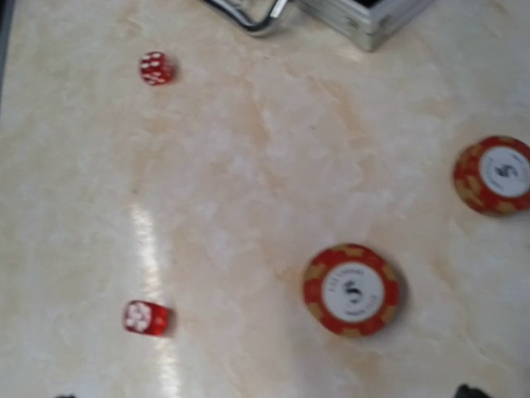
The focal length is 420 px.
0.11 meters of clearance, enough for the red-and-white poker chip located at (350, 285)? Yes
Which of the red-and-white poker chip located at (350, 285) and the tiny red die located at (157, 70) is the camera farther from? The tiny red die
